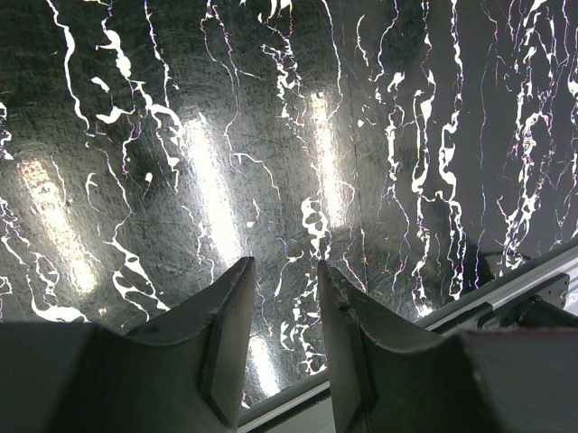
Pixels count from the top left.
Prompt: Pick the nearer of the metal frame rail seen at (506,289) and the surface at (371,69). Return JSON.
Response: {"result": "surface at (371,69)"}

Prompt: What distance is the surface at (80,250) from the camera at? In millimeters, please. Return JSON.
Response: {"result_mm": 253}

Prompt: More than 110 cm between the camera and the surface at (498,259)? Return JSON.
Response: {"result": false}

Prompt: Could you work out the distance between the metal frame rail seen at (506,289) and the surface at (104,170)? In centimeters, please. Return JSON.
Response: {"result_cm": 54.3}

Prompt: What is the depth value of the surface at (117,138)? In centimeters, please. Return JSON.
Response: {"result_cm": 24.3}

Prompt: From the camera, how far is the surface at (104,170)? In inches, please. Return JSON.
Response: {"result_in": 9.7}

